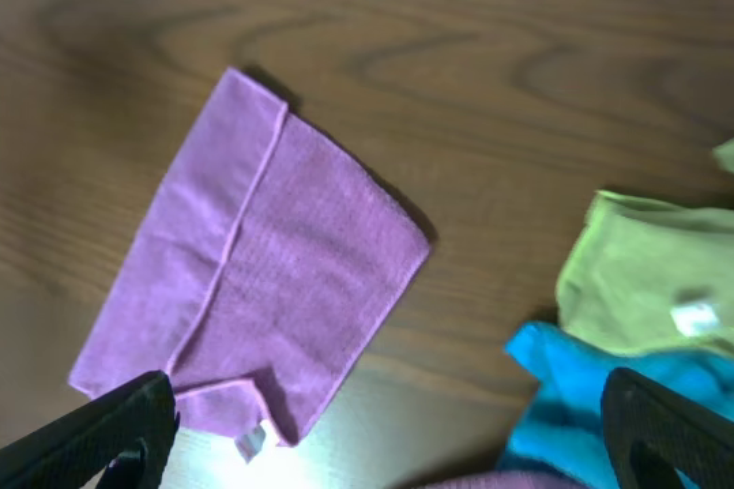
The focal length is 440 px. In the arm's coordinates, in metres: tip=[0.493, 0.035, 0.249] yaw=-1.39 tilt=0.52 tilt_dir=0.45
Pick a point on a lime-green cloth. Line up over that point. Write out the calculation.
Lime-green cloth: pixel (662, 256)
Going straight down, the gripper lands at: (432, 310)
Error right in the image ≈ 0.150 m
Error up in the image ≈ 0.040 m
Image right, in the arm's axes = (cos(yaw), sin(yaw)) = (cos(-1.39), sin(-1.39)) = (0.180, -0.984)
Image up, in the arm's axes = (-sin(yaw), cos(yaw)) = (0.984, 0.180)
Move = error right * image right + error up * image up = 0.150 * (0.180, -0.984) + 0.040 * (0.984, 0.180) = (0.066, -0.140) m
Goal = tip + move = (0.493, 0.035) + (0.066, -0.140) = (0.559, -0.105) m
Length of the move = sqrt(0.066^2 + (-0.140)^2) = 0.155 m
Lined up to begin with (within 0.02 m)? 0.155 >= 0.02, so no
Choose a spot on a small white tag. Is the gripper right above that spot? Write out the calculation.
Small white tag: pixel (695, 318)
Going straight down, the gripper lands at: (432, 310)
Error right in the image ≈ 0.170 m
Error up in the image ≈ 0.000 m
Image right, in the arm's axes = (cos(yaw), sin(yaw)) = (cos(-1.39), sin(-1.39)) = (0.180, -0.984)
Image up, in the arm's axes = (-sin(yaw), cos(yaw)) = (0.984, 0.180)
Move = error right * image right + error up * image up = 0.170 * (0.180, -0.984) + 0.000 * (0.984, 0.180) = (0.031, -0.167) m
Goal = tip + move = (0.493, 0.035) + (0.031, -0.167) = (0.524, -0.132) m
Length of the move = sqrt(0.031^2 + (-0.167)^2) = 0.170 m
Lined up (within 0.02 m)? 0.170 >= 0.02, so no
